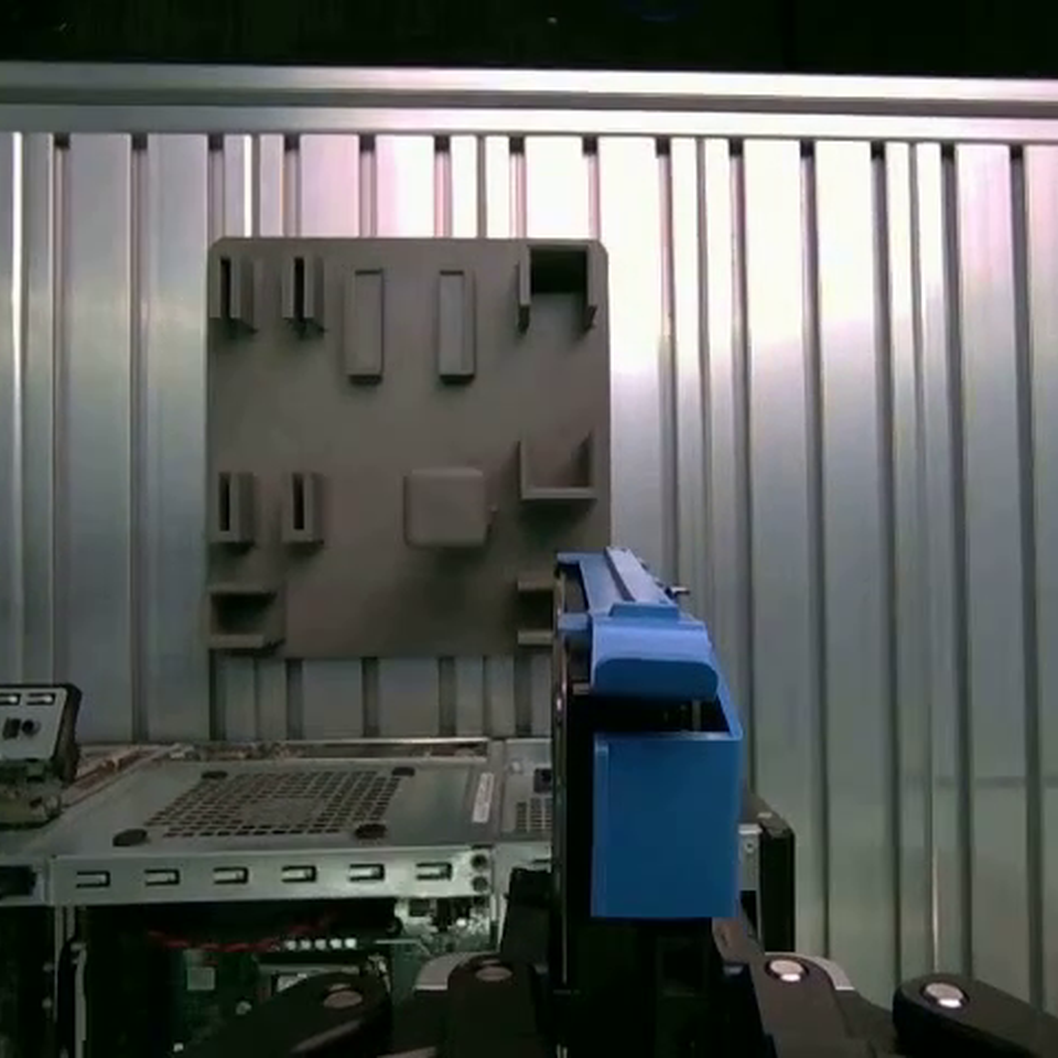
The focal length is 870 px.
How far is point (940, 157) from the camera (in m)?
0.48
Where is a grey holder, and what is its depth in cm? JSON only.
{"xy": [411, 386], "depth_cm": 45.0}
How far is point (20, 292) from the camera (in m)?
0.45
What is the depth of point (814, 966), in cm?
11.2
